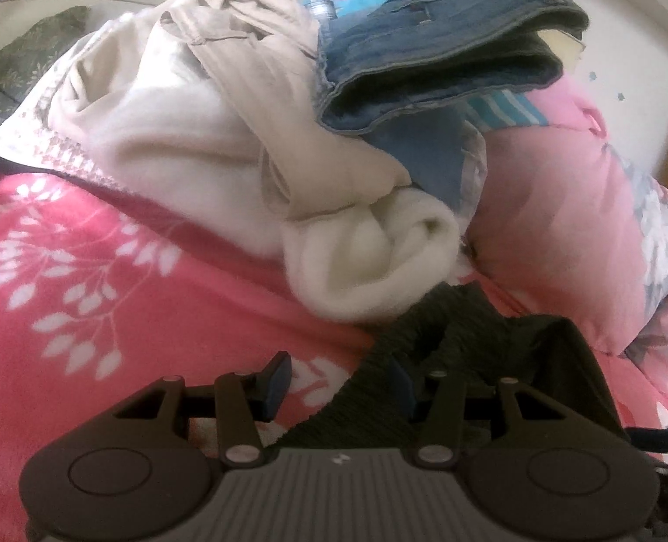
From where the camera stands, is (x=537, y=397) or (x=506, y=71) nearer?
(x=537, y=397)

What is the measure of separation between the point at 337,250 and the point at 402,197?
0.086 m

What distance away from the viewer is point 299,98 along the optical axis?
181 mm

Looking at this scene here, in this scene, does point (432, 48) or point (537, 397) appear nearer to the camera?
point (537, 397)

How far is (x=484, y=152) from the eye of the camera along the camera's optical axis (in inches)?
11.60

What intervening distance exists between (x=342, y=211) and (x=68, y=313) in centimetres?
17.5

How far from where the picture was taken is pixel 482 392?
87 millimetres

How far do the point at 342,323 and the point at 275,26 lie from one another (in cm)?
26.0

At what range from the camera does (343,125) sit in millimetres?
185

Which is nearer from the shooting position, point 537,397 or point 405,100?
point 537,397

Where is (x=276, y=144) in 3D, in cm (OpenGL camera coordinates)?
(-3.0, 6.6, -15.8)

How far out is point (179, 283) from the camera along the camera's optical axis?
0.181m

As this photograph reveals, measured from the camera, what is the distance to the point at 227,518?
4.0cm

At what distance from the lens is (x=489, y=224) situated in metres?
0.343

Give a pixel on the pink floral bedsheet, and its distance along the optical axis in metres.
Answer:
(119, 290), 0.158 metres

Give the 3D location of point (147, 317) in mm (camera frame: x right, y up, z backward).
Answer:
(-101, -24, -153)

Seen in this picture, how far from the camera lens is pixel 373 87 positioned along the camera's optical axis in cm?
17.3
